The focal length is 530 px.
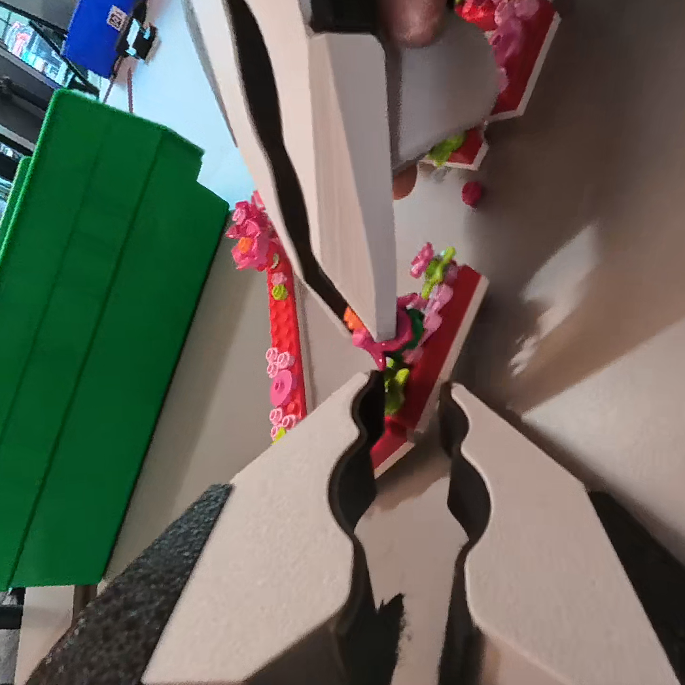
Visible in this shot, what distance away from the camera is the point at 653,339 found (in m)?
0.12

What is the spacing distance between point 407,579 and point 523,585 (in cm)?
8.4

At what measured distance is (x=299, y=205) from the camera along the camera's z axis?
0.15m

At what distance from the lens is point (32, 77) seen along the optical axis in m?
1.58

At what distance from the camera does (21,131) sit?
1512 mm

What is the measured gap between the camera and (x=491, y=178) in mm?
181

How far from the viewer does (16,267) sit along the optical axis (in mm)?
307

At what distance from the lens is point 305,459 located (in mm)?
101

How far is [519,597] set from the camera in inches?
2.61

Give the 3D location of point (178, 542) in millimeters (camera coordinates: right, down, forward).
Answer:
(-25, 32, 82)

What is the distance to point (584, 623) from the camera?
2.42 inches

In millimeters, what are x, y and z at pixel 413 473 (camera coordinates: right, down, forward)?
(23, 43, 159)

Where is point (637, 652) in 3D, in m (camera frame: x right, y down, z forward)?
(0.038, 0.040, 0.057)

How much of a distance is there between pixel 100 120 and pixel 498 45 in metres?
0.23
